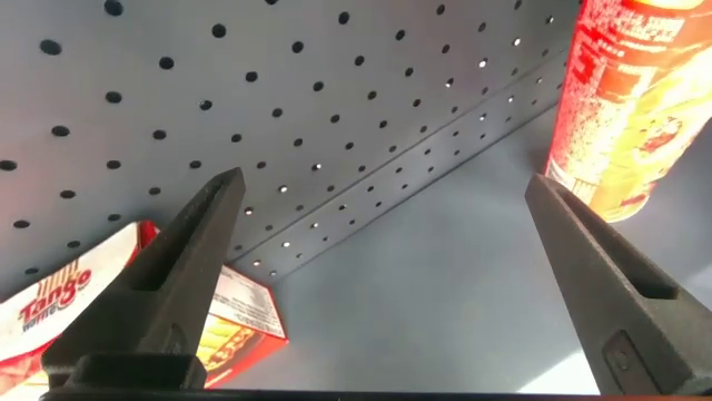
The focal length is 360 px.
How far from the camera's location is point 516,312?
0.789 feet

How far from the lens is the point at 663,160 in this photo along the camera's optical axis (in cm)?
19.9

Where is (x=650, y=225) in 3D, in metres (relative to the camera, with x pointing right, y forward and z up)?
(0.195, 0.241, -0.014)

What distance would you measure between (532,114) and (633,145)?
12.4 cm

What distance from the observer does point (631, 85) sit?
0.154m

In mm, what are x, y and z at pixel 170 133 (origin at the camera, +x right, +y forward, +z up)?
(-85, 167, 33)

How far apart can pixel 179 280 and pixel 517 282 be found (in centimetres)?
22.7

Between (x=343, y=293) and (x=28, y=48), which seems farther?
(x=343, y=293)

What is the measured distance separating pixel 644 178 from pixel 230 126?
23.1 cm

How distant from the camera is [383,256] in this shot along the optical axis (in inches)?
11.21

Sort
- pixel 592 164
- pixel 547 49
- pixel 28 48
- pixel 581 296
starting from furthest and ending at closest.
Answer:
pixel 547 49 > pixel 592 164 > pixel 28 48 > pixel 581 296

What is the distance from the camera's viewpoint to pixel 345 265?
11.39 inches

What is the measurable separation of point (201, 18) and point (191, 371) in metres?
0.129

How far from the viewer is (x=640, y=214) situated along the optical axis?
0.806 feet

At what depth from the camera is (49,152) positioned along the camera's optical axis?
14.8 cm

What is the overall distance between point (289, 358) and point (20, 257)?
0.558ft

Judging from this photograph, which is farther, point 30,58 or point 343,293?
point 343,293

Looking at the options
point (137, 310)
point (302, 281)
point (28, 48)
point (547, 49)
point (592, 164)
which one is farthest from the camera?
point (302, 281)

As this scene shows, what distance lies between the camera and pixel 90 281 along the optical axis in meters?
0.171

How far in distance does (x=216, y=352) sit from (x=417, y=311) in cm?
13.6

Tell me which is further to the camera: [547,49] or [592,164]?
[547,49]

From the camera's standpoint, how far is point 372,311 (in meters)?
0.267

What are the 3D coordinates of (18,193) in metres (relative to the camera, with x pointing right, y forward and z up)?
(-0.144, 0.154, 0.005)
